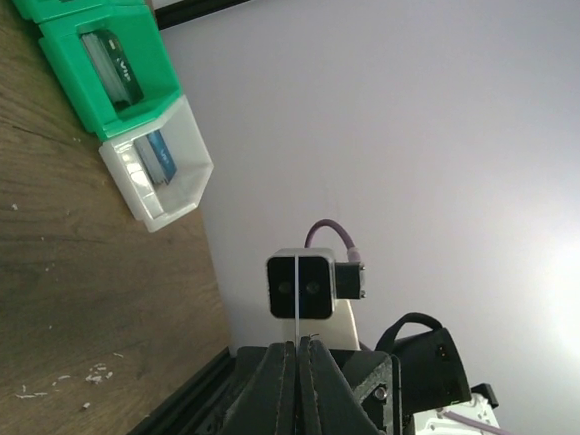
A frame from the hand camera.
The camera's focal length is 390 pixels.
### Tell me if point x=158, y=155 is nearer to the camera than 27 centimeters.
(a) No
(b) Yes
a

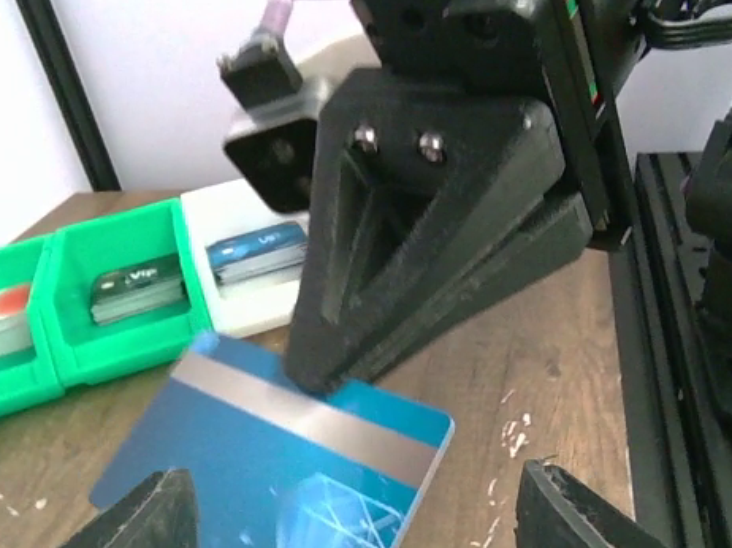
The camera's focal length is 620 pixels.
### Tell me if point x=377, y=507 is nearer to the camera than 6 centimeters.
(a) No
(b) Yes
a

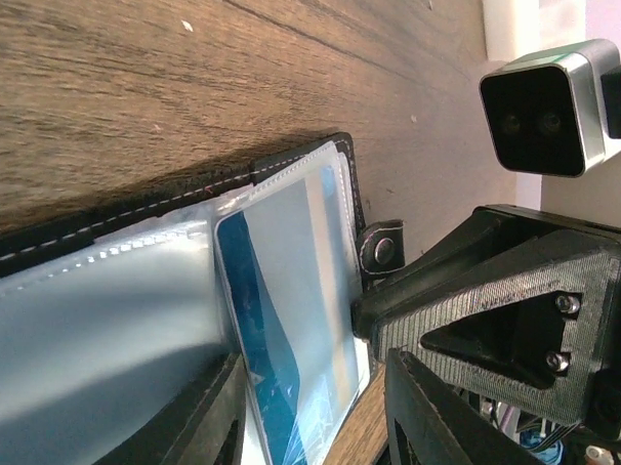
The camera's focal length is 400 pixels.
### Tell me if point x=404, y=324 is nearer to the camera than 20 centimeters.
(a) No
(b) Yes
b

